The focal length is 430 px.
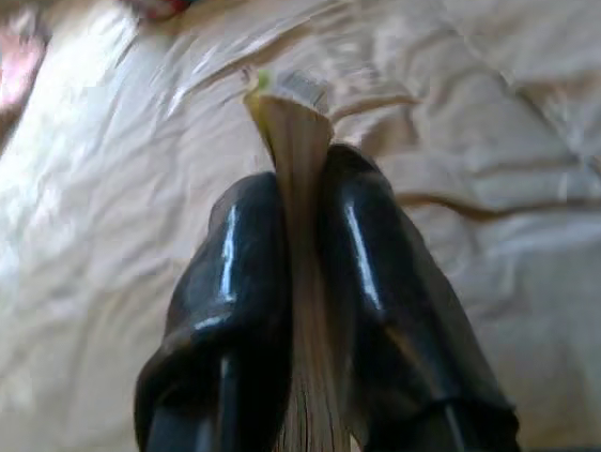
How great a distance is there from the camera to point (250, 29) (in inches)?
25.68

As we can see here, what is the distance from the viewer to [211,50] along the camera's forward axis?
67.5 cm

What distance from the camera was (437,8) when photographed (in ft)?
1.565

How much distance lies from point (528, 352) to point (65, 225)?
576 millimetres

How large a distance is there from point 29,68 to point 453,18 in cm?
97.9

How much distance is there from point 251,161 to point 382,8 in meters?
0.261

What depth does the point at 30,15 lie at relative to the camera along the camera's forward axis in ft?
3.411

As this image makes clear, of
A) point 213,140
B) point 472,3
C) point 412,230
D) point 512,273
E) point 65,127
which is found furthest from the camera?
point 65,127

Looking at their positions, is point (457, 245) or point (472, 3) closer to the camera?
point (457, 245)

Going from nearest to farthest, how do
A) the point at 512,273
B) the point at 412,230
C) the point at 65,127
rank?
1. the point at 412,230
2. the point at 512,273
3. the point at 65,127

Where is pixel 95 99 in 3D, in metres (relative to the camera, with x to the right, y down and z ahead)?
(-0.380, -0.234, 0.769)

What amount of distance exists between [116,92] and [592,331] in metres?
0.768

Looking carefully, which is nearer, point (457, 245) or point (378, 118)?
point (457, 245)

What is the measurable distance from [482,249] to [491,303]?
42 mm

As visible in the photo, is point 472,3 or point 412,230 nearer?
point 412,230

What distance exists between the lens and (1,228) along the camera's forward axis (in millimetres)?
659

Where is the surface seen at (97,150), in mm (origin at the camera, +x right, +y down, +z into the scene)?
(-323, -120, 663)

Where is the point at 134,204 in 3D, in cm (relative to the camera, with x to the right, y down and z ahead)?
(-21.6, -2.8, 54.3)

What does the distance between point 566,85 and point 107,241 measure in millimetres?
496

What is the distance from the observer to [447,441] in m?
0.063

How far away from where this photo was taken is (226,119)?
559mm

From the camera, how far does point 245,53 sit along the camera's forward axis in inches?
24.53

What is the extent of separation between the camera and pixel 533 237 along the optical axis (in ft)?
0.968
